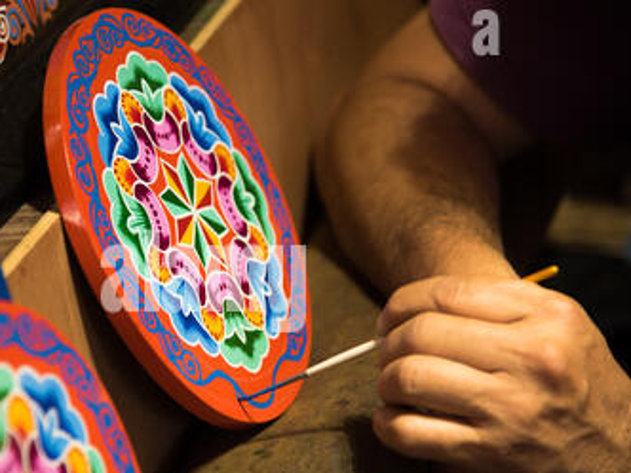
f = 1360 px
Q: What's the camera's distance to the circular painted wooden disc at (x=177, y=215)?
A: 73.8 cm
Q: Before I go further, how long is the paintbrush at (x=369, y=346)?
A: 17.6 cm
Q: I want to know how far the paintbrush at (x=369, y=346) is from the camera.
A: 70.6 cm
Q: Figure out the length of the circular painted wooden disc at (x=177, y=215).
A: 23.6 cm
